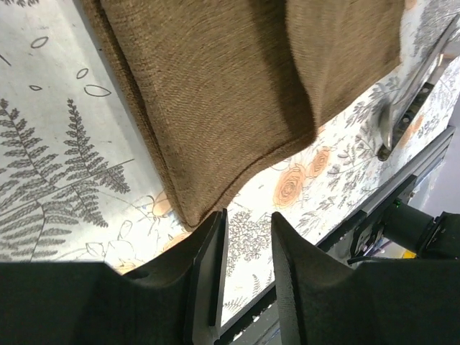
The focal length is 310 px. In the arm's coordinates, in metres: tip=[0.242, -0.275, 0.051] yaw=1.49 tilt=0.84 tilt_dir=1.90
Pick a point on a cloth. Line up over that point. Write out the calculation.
Cloth: at (240, 71)
Going straight down, the gripper lands at: (202, 185)
Offset right in the image ≈ 0.031 m
Offset up in the image ≈ 0.055 m
Image right, in the arm's axes = (cos(yaw), sin(yaw)) = (cos(1.49), sin(1.49)) = (0.081, 0.997)
Image up, in the arm's axes = (-sin(yaw), cos(yaw)) = (-0.997, 0.081)
Move = offset right · image right + offset up · image up = 0.031 · (0.081, 0.997) + 0.055 · (-0.997, 0.081) = (-0.052, 0.035) m
Goal = tip + move = (0.242, -0.275) + (-0.052, 0.035) = (0.190, -0.240) m
Distance to move = √((-0.052)² + 0.035²) = 0.063 m
Already lined up (within 0.02 m)? 0.063 ≥ 0.02, so no
